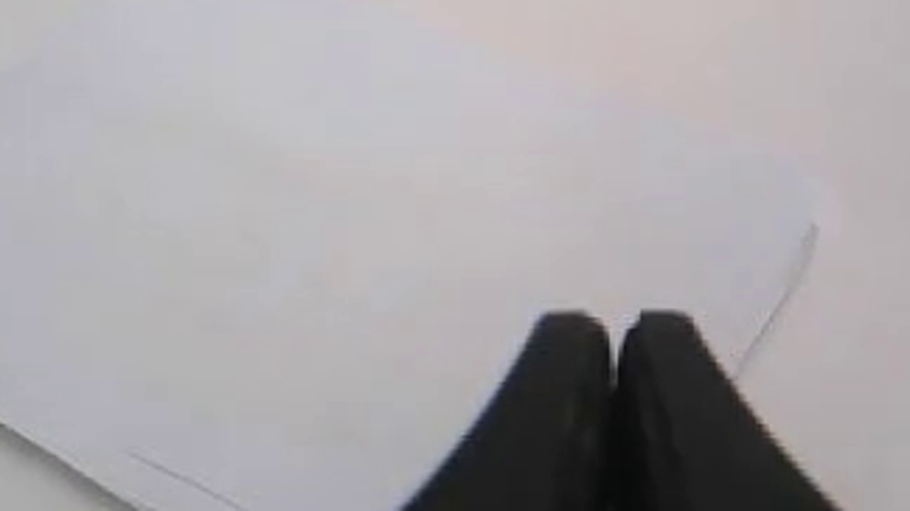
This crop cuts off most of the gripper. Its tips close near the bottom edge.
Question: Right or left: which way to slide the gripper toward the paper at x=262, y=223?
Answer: left

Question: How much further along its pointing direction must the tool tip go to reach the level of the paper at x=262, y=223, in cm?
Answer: 34.5 cm

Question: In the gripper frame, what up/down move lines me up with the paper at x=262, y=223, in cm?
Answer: down 13.9 cm

